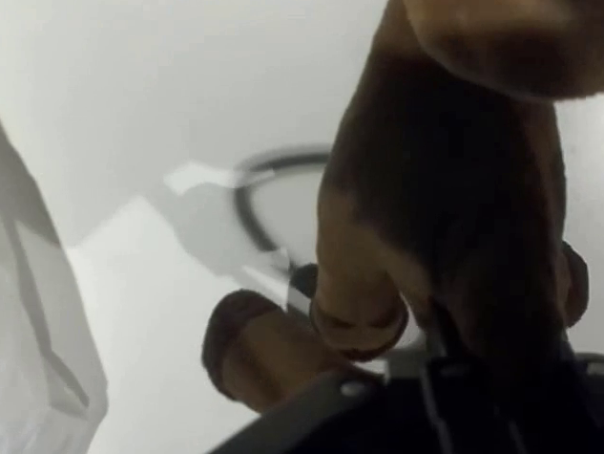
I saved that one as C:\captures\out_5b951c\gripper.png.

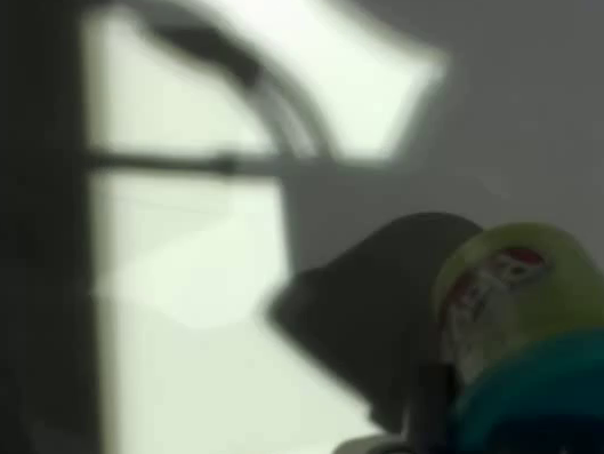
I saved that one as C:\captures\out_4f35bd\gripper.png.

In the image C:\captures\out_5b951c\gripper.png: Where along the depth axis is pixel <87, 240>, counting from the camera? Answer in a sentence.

I'd say 282 mm.

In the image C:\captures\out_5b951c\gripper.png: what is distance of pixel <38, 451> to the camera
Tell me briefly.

About 283 mm.

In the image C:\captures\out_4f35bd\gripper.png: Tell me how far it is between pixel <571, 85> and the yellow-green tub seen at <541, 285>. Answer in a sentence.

My estimate is 63 mm.

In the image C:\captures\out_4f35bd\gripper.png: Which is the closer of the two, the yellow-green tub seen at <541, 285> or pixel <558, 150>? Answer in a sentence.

It's the yellow-green tub seen at <541, 285>.

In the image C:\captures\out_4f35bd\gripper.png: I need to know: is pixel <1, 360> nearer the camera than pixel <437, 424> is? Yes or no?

No.

